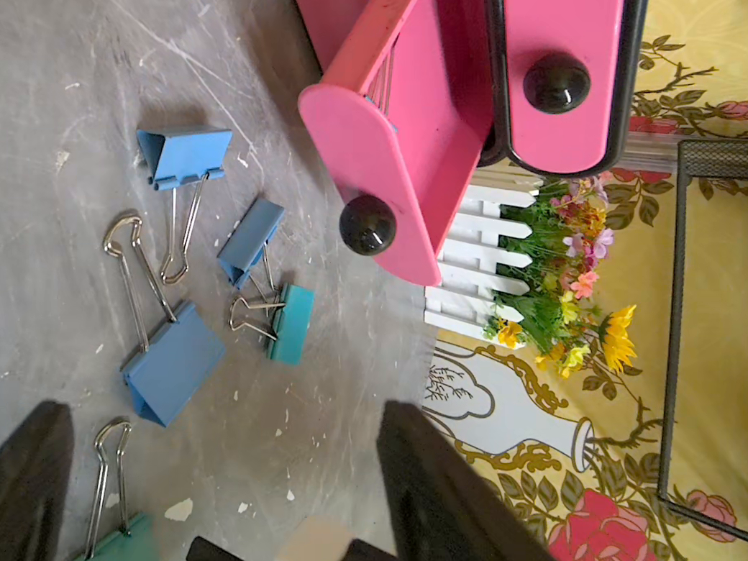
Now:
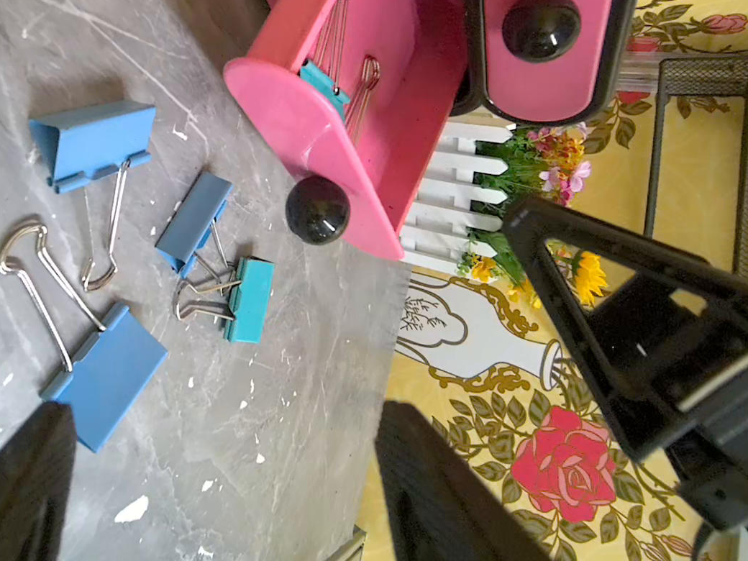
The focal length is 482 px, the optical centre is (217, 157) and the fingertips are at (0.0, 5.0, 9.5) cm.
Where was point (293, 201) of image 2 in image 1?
[346, 216]
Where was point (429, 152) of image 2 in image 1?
[461, 192]
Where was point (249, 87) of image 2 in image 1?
[318, 109]
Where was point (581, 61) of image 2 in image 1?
[593, 116]
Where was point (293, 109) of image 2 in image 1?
[355, 127]
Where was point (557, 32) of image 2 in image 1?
[570, 88]
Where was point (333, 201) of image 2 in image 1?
[382, 216]
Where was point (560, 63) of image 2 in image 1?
[574, 116]
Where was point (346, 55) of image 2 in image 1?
[392, 99]
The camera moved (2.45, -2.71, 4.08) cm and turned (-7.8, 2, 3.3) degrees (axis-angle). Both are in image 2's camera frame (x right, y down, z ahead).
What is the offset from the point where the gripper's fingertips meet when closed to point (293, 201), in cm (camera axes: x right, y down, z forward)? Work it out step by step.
Match in image 1: (346, 216)
Lens distortion: small
Without the rotation = (346, 216) rotated by (7.8, -2, -3.3) degrees = (329, 143)
Shift in y = 143 - 201 = -58 px
Pixels from centre = 143 - 157 = -14 px
Depth = (focal length · move down - pixels from centre · move ahead) / shift = (482 · (-2.71) - (-14) · 4.08) / (-58) = (-1306.22 - (-57.12)) / (-58) = -1249.1 / (-58) = 21.5 cm
Right of the camera ≈ 3.4 cm
Down from the camera ≈ 1.8 cm
Offset = (right, down, depth) - fingertips = (3.4, 1.8, 21.5) - (0.0, 5.0, 9.5) = (3.4, -3.2, 12.0) cm
If I closed now, would that point be between the fingertips? no
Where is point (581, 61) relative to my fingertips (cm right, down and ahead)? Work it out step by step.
Match in image 1: (593, 116)
Lens distortion: small
Without the rotation = (593, 116) rotated by (7.8, -2, -3.3) degrees = (570, 29)
Shift in y = 29 - 61 = -32 px
Pixels from centre = 29 - 157 = -128 px
Depth = (focal length · move down - pixels from centre · move ahead) / shift = (482 · (-2.71) - (-128) · 4.08) / (-32) = (-1306.22 - (-522.24)) / (-32) = -783.98 / (-32) = 24.5 cm
Right of the camera ≈ 18.5 cm
Down from the camera ≈ -4.6 cm
Offset = (right, down, depth) - fingertips = (18.5, -4.6, 24.5) - (0.0, 5.0, 9.5) = (18.5, -9.6, 15.0) cm
If I closed now, would that point be between the fingertips? no
